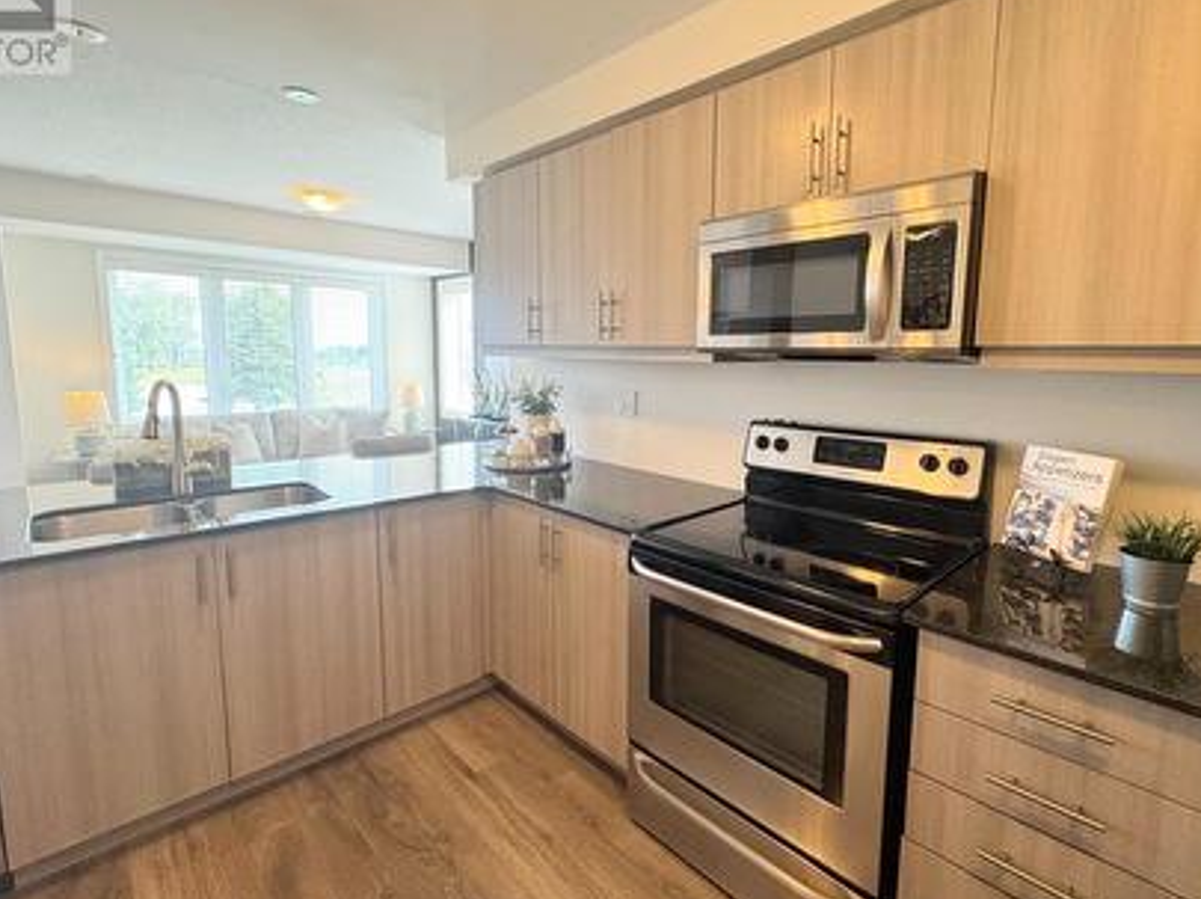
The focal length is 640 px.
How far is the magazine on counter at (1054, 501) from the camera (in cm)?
146.4
